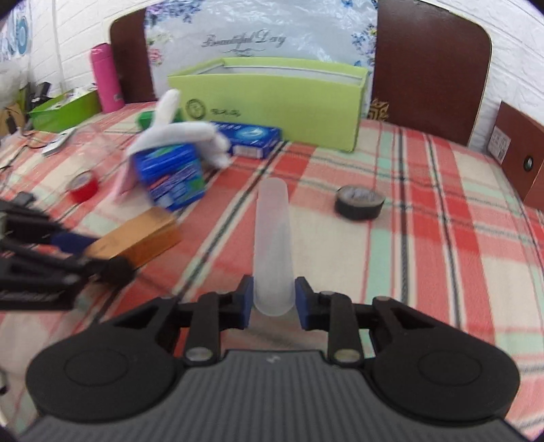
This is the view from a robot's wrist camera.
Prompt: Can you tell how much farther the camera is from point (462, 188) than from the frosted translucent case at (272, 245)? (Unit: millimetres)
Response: 93

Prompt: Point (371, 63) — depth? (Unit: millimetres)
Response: 341

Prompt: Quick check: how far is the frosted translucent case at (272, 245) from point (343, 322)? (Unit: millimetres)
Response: 91

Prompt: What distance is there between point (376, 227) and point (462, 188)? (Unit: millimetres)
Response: 160

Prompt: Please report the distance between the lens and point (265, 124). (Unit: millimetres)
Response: 315

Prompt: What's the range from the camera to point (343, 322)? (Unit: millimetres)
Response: 74

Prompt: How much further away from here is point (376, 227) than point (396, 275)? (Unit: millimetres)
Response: 37

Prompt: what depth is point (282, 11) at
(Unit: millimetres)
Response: 325

